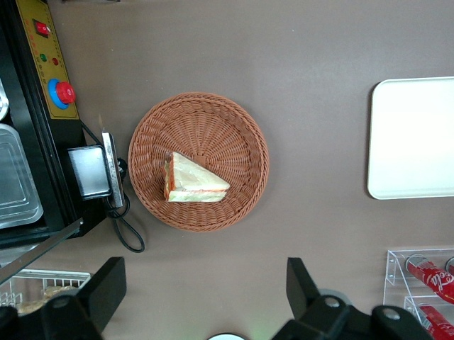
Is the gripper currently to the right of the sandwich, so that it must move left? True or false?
true

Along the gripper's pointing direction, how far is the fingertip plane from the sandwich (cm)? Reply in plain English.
The axial distance from the jaws to the sandwich is 37.1 centimeters.

